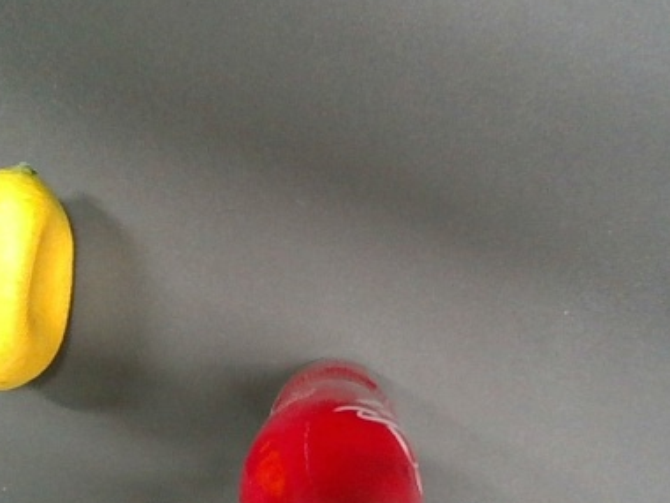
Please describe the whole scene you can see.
I see a plain grey surface that is mostly empty. A rounded yellow object is cut off by the left edge, and a shiny red object with white markings is cut off by the bottom edge. Soft shadows fall across the surface.
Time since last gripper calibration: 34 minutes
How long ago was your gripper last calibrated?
34 minutes ago
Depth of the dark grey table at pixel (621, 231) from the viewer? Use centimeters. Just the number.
29.2
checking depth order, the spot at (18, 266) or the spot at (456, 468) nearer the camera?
spot at (18, 266)
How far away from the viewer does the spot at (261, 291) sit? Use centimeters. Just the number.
28.8
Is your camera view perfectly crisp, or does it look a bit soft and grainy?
It looks a bit soft and grainy.
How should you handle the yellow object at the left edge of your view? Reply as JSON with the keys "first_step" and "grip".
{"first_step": "move the camera left so the whole object is in view", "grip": "close gently around its sides to avoid squashing it"}
